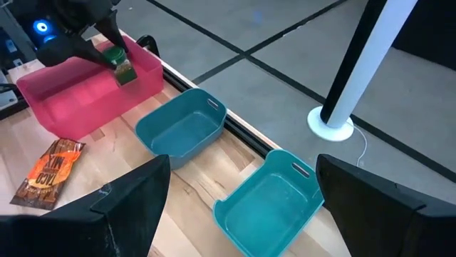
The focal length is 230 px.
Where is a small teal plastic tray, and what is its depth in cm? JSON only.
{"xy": [265, 213], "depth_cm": 36.0}
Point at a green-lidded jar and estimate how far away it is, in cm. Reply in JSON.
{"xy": [115, 53], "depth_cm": 45.5}
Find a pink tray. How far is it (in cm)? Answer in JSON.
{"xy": [76, 98], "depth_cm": 53.2}
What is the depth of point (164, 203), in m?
0.10
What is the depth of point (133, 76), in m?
0.50
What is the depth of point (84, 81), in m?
0.57
